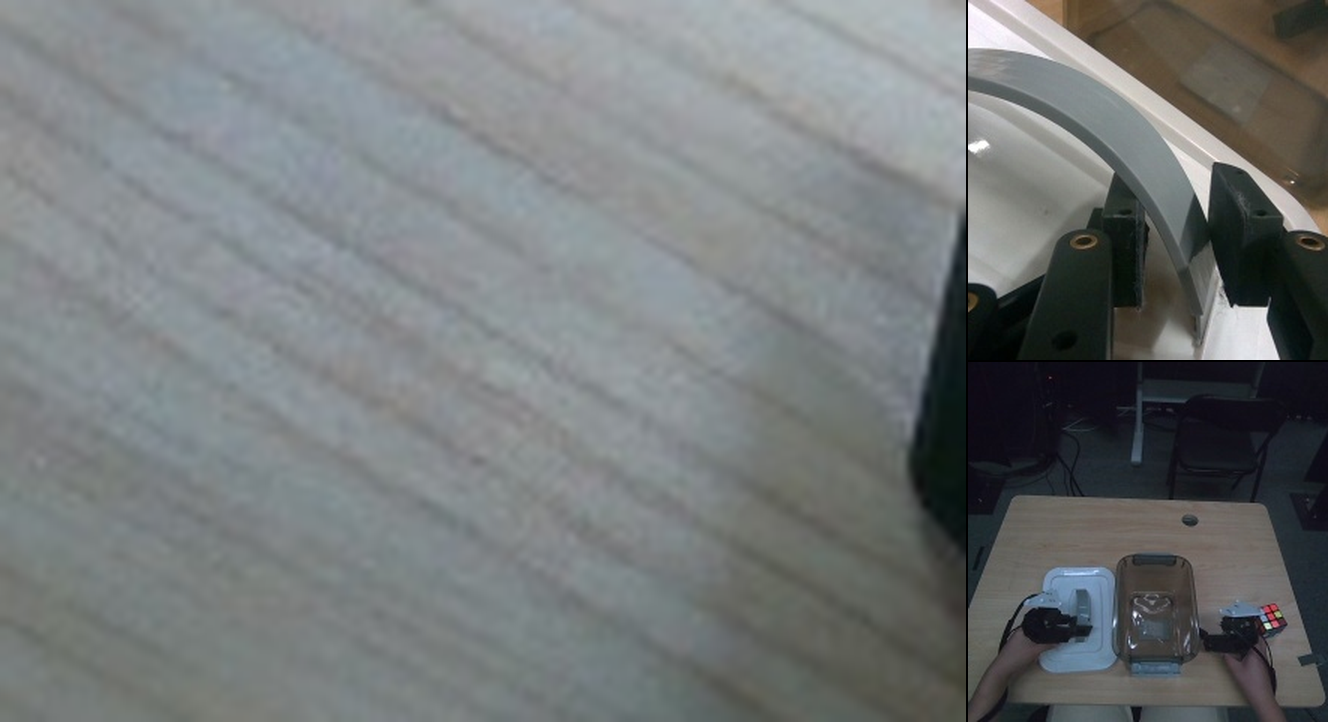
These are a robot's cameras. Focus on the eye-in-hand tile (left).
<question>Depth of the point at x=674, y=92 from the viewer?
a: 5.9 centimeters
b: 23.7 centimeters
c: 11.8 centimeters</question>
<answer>c</answer>
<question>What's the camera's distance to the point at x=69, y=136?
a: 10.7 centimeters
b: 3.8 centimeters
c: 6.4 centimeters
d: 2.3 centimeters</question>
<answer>a</answer>
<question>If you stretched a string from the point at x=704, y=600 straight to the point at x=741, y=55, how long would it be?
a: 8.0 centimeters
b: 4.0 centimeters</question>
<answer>b</answer>
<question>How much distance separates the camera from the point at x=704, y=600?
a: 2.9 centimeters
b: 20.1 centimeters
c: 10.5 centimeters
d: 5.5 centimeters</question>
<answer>c</answer>
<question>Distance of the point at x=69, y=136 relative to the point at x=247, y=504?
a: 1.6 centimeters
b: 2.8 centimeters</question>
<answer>b</answer>
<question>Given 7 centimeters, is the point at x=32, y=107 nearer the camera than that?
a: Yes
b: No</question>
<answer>b</answer>
